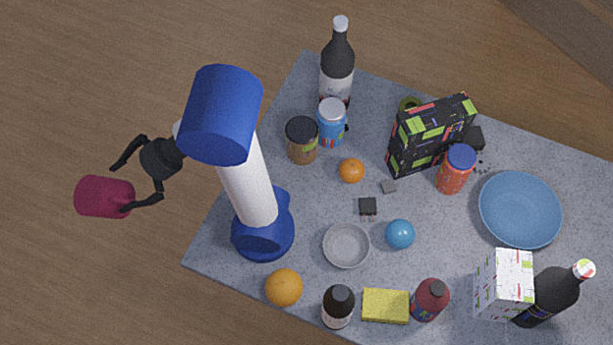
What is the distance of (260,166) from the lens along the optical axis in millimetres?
947

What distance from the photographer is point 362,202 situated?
127.1cm

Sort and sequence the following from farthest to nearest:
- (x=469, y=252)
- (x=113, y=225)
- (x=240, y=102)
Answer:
(x=113, y=225)
(x=469, y=252)
(x=240, y=102)

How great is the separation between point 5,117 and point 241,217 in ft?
4.774

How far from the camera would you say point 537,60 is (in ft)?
7.409

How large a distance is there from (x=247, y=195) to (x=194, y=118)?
0.241m

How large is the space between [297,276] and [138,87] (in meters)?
1.320

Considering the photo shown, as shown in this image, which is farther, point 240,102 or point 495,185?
point 495,185

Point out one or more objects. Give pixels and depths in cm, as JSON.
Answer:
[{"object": "bowl", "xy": [521, 209], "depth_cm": 127.9}, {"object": "bottle", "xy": [337, 64], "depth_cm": 121.9}, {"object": "can", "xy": [302, 140], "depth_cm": 123.7}]

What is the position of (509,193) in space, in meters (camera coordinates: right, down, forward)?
(0.467, 0.048, 1.290)

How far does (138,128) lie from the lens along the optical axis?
2.114 meters

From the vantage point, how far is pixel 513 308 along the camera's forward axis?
1067 millimetres

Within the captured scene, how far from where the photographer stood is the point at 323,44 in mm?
2288

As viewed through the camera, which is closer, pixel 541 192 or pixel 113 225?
pixel 541 192

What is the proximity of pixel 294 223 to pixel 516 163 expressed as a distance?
55.2 cm

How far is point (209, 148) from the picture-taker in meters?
0.804

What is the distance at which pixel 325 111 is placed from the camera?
48.92 inches

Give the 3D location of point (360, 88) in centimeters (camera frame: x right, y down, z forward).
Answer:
(13.6, -21.2, 142.8)
